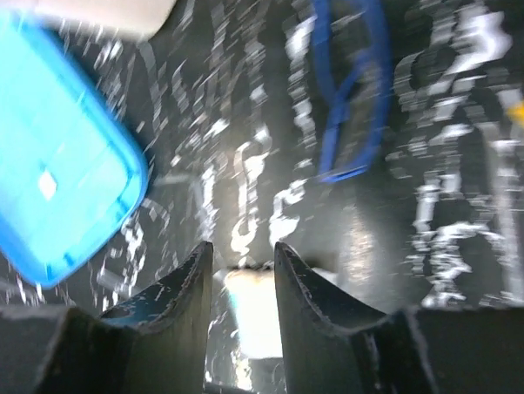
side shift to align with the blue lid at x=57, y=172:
207 mm left
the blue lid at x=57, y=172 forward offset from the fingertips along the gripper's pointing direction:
186 mm
